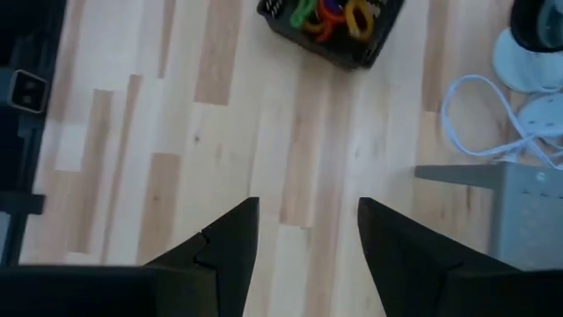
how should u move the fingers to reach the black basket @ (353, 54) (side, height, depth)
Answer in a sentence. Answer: In the tool frame, the black basket is offset from the fingertips by 8.0 cm to the right, 5.3 cm up and 29.5 cm forward.
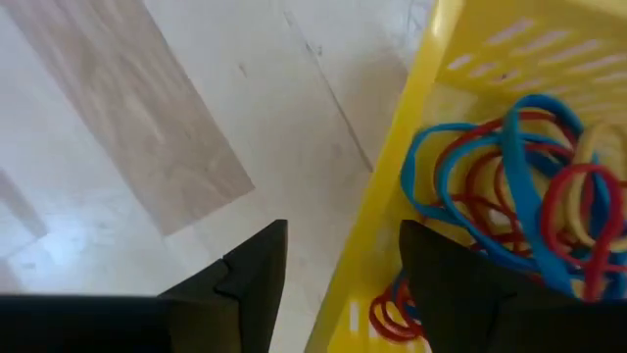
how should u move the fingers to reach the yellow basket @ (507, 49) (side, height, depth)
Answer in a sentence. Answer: In the tool frame, the yellow basket is offset from the fingertips by 4.8 cm to the right, 5.8 cm up and 0.8 cm forward.
